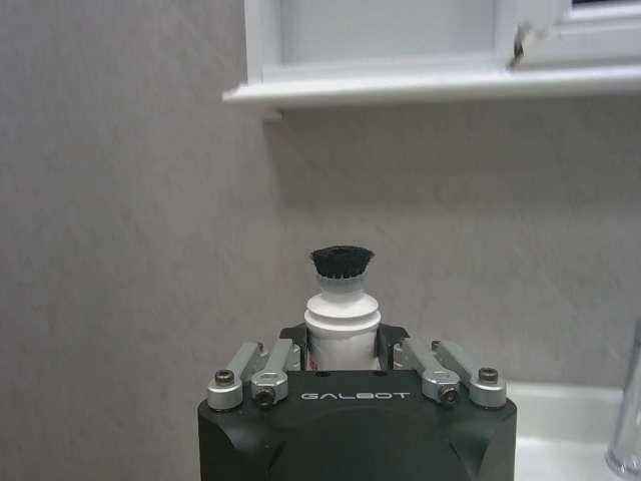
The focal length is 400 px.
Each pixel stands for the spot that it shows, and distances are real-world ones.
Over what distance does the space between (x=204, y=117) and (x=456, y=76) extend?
0.353 metres

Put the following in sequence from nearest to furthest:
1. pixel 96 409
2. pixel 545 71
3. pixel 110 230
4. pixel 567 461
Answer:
pixel 545 71 → pixel 567 461 → pixel 110 230 → pixel 96 409

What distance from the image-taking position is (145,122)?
589mm

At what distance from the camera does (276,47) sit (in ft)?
1.644

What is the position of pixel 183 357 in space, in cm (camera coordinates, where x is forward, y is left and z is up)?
(64.6, 22.7, -18.3)

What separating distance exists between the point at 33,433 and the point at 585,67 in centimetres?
101.7

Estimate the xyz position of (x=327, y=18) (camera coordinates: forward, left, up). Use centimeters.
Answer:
(51.1, -0.7, 29.6)

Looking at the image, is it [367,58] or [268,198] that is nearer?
[367,58]

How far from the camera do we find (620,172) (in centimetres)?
48.0

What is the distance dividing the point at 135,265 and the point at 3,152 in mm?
292

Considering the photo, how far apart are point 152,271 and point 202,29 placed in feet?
1.207

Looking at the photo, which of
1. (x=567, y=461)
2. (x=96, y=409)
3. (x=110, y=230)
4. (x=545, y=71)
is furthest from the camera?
(x=96, y=409)

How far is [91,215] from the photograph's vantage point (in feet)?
2.079

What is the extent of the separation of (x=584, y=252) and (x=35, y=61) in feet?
2.762

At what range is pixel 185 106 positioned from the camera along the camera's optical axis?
22.58 inches

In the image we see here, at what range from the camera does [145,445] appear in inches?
27.35

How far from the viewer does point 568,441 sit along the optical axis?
52.2 centimetres

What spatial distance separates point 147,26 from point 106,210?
284 millimetres

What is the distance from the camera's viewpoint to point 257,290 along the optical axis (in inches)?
23.60

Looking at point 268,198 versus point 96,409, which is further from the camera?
point 96,409

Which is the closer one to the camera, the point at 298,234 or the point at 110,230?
the point at 298,234

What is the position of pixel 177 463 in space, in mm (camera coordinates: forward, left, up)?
(689, 253, -383)

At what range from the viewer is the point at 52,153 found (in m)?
0.628
